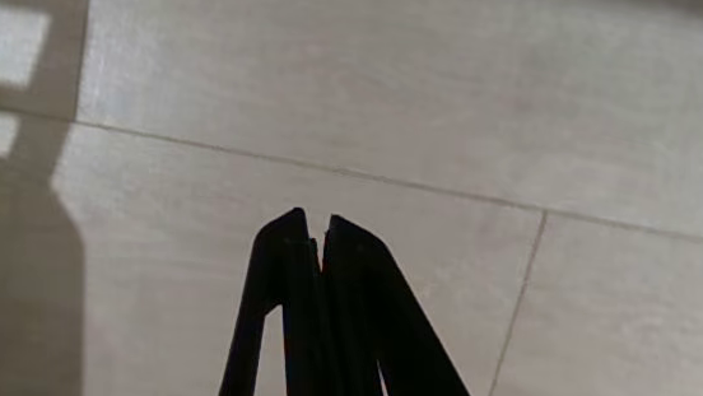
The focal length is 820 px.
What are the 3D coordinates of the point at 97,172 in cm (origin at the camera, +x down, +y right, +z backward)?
(-1.5, -15.1, -47.7)

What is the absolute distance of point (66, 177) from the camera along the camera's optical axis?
1.566 feet

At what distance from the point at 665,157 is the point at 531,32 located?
10.4 cm

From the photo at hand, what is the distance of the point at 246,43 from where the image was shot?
46.4 centimetres

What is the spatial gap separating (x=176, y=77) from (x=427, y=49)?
141 mm

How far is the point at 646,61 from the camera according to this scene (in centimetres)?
47.3

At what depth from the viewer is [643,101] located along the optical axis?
0.48 metres

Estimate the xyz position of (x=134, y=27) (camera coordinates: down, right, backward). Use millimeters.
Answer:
(-95, -122, -459)

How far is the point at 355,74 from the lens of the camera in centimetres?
47.0

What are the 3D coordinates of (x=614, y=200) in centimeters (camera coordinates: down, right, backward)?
(0.3, 14.8, -49.1)

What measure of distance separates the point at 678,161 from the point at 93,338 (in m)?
0.36

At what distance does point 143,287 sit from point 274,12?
0.595ft

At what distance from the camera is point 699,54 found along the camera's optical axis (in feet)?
1.55

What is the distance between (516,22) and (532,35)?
0.01 m

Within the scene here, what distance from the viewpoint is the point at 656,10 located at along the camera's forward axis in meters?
0.47

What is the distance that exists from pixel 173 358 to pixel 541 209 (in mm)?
240

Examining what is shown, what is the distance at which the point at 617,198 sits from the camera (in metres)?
0.49

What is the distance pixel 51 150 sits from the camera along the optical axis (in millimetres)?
473
